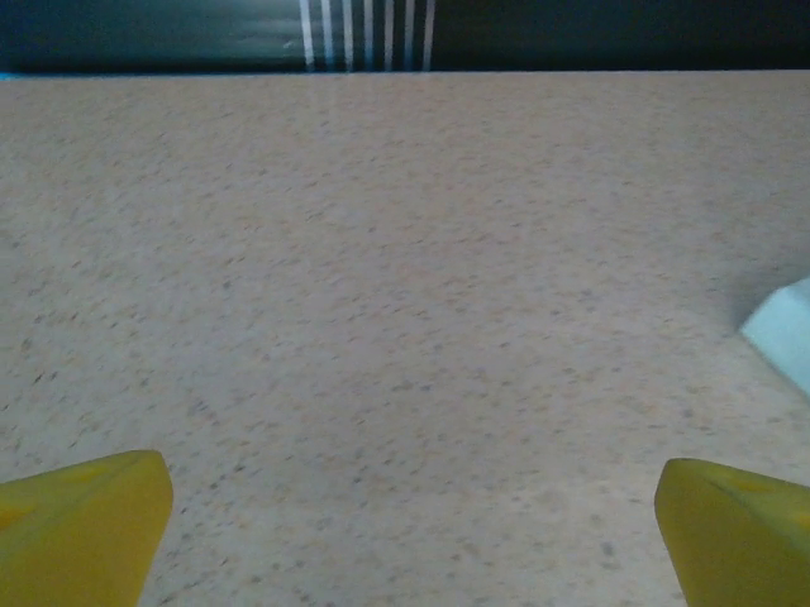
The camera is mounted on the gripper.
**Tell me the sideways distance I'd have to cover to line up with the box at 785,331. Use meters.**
0.195 right

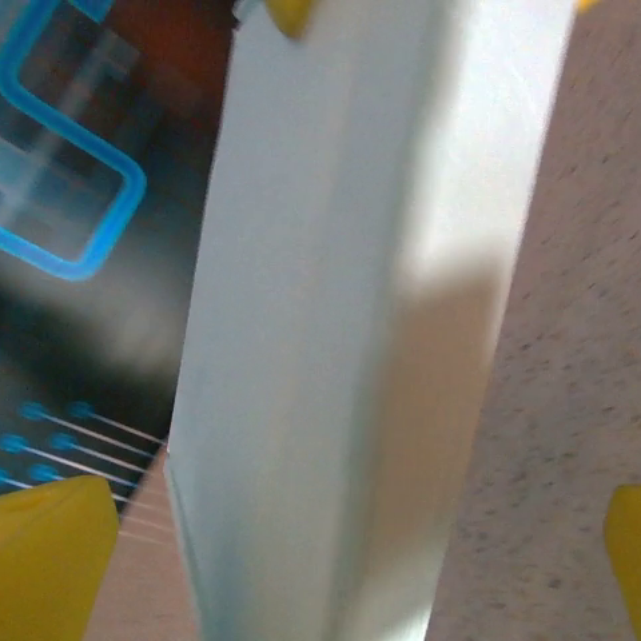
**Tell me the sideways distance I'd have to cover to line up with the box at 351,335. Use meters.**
0.001 left

